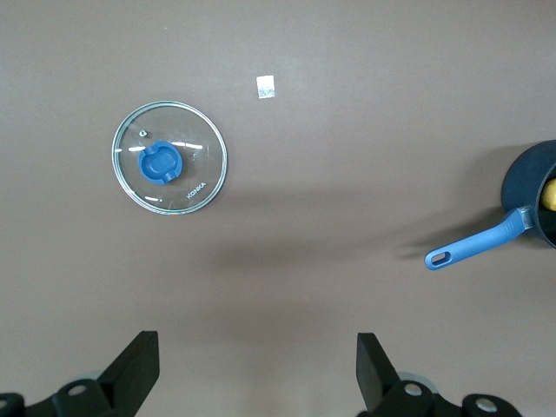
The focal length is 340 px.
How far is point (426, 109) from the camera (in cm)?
51.1
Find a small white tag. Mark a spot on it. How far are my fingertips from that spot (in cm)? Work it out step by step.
Where the fingertips would meet: at (259, 339), depth ≈ 16.4 cm
Small white tag: at (267, 87), depth ≈ 49.4 cm
Forward = object depth − fingertip depth = 49.4 − 16.4 = 33.0 cm
Right of the fingertips ≈ -1.0 cm
Down from the fingertips ≈ -24.6 cm
Distance = √(forward² + right² + down²) = √(33.0² + (-1.0)² + (-24.6)²) = 41.2 cm
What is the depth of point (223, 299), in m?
0.573
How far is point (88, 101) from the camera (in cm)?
48.9
